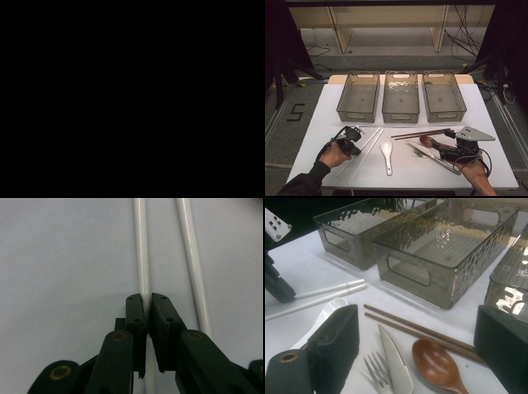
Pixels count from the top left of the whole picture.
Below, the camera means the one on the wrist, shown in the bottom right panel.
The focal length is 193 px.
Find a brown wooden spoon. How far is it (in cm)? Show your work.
Position in the image: (437, 367)
Edges: (437, 386), (456, 366)
Size in the image = sqrt((456 - 437)^2 + (386 - 366)^2) = 28 px
Actual size ≈ 3.1 cm
Depth = focal length * actual size / size in the image = 193 * 3.1 / 28 = 21.4 cm
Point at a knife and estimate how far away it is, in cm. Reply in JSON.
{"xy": [396, 367], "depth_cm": 21.7}
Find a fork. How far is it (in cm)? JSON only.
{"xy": [377, 374], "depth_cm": 22.7}
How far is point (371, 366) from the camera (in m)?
0.24
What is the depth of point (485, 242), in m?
0.28
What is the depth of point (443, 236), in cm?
46.6
